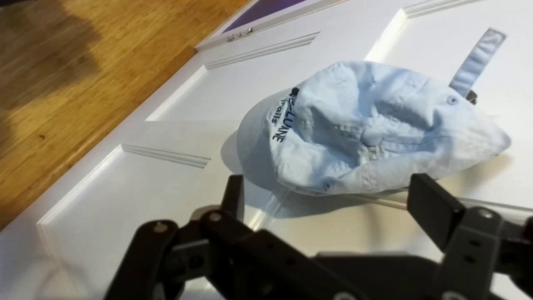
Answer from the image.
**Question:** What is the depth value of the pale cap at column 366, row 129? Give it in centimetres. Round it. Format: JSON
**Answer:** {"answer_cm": 26}

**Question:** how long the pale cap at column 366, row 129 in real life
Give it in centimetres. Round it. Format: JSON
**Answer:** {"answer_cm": 19}

